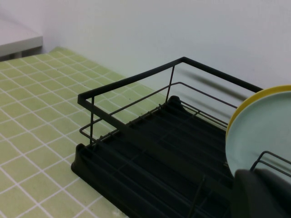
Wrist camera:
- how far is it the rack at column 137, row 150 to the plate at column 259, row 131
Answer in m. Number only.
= 0.207
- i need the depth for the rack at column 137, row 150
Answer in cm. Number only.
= 49.9
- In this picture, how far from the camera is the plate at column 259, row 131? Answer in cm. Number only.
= 42.3
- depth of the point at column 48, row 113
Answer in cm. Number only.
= 55.3
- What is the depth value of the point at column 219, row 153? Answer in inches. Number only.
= 21.0
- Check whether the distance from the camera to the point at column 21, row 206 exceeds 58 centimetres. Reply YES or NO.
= NO
